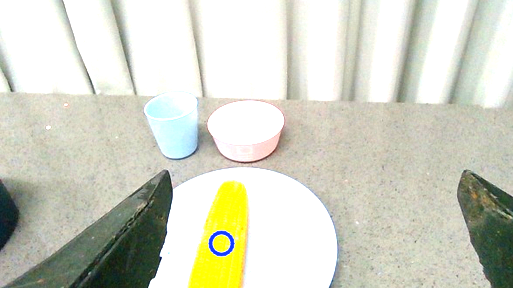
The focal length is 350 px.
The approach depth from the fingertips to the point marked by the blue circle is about 15 cm.
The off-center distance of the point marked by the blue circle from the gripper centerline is 7 cm to the left.
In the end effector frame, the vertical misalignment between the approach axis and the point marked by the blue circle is 23 cm down.
